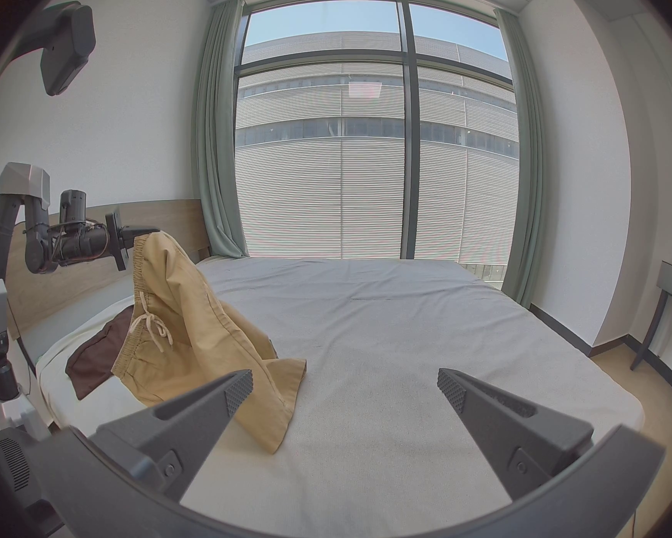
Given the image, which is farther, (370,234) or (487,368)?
(370,234)

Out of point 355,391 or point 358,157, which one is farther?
point 358,157

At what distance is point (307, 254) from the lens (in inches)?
63.02

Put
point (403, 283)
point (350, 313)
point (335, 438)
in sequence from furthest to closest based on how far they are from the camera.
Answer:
point (403, 283), point (350, 313), point (335, 438)

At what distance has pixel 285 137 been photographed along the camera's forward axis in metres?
1.349

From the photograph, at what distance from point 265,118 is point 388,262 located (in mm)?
1463

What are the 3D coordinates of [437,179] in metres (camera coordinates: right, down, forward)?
(0.740, -0.666, 1.292)

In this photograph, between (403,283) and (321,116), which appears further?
(321,116)

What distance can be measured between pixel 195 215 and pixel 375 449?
1.745 m

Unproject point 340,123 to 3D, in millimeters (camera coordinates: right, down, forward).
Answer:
(22, -1100, 1315)

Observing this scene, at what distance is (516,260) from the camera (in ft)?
4.056

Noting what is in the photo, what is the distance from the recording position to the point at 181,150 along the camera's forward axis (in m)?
1.175

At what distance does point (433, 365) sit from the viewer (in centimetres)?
42.7

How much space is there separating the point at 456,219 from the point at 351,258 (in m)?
0.894

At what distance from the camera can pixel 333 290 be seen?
0.893m

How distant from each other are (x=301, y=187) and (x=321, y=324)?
3.832ft

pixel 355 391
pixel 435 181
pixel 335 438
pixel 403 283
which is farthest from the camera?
pixel 435 181

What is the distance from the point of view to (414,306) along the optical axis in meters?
0.733

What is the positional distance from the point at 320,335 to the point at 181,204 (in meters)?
1.401

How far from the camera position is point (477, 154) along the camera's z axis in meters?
1.201

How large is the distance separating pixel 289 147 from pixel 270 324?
4.394 ft

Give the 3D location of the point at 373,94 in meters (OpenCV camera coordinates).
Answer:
(0.283, -1.364, 1.235)

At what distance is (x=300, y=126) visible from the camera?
132.4 cm
